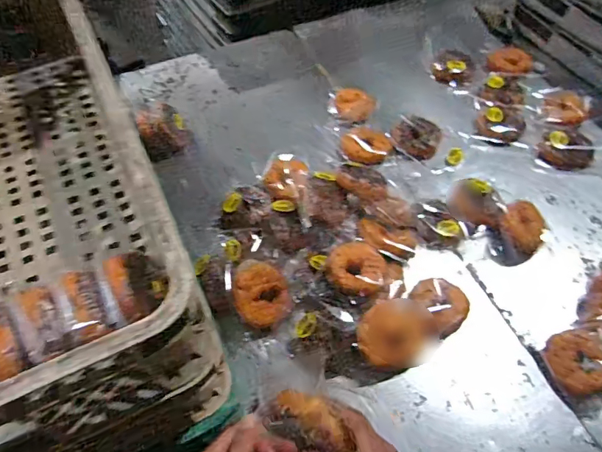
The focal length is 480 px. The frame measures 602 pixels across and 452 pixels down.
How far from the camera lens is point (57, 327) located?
40.6 cm

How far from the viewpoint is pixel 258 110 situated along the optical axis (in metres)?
1.032

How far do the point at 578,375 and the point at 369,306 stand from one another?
1.042 ft

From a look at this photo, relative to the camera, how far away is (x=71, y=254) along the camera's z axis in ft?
1.779

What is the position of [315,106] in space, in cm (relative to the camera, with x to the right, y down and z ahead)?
(3.0, -25.4, 101.3)

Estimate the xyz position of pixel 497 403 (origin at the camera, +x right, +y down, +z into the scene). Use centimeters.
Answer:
(28.3, 25.5, 68.7)

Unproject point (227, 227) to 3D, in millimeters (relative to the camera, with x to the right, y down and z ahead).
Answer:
(-128, 3, 834)

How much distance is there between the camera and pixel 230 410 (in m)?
0.569

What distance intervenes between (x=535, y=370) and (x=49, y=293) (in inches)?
25.84

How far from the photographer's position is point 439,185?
0.919m

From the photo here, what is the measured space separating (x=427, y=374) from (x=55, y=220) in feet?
1.800

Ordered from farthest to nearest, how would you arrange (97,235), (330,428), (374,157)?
(374,157), (97,235), (330,428)

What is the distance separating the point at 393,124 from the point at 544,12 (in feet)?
1.491

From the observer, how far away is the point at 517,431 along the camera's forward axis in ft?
2.192

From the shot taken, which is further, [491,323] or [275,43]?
[275,43]

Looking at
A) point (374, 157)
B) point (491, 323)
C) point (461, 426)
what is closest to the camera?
point (461, 426)

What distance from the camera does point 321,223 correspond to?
79.1 centimetres

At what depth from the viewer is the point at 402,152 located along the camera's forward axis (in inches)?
36.84

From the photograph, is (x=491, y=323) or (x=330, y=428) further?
(x=491, y=323)

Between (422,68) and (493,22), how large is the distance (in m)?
0.194

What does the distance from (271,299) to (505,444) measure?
38.9 centimetres

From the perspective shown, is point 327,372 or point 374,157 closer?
point 327,372

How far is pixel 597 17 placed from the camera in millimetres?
967
